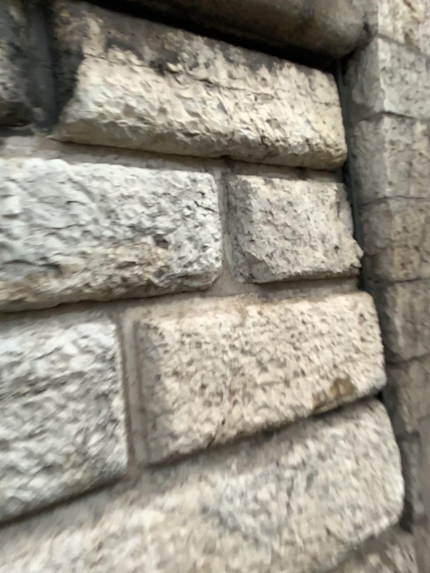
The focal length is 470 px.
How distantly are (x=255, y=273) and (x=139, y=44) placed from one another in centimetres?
74

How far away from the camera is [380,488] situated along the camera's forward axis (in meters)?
1.64

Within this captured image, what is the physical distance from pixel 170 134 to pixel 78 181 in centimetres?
34

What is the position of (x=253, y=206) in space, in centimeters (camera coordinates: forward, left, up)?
(149, -12, 23)

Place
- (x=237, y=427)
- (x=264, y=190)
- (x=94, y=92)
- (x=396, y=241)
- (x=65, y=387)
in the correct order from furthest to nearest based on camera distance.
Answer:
(x=396, y=241) → (x=264, y=190) → (x=237, y=427) → (x=94, y=92) → (x=65, y=387)

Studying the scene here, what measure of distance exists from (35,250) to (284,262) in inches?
31.3

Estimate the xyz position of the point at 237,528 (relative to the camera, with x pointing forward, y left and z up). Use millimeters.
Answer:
(1301, -64, -681)

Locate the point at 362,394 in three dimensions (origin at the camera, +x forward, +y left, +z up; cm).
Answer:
(169, -53, -41)

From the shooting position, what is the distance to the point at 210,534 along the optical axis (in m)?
1.25

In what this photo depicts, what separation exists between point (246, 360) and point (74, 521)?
0.60 meters

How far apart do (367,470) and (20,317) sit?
124cm

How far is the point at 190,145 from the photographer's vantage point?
1.42 metres

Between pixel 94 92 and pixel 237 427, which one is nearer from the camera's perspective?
pixel 94 92

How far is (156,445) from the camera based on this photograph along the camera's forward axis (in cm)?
122

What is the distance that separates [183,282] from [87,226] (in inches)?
12.8

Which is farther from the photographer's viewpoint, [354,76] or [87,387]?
[354,76]

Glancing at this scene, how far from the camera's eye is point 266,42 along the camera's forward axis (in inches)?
67.0

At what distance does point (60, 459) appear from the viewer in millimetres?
1030

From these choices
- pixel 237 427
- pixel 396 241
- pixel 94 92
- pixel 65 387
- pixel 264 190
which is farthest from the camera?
pixel 396 241

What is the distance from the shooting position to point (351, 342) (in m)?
1.67

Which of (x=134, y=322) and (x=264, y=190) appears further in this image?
(x=264, y=190)

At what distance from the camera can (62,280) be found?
3.63 ft

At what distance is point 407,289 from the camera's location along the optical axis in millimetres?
1729
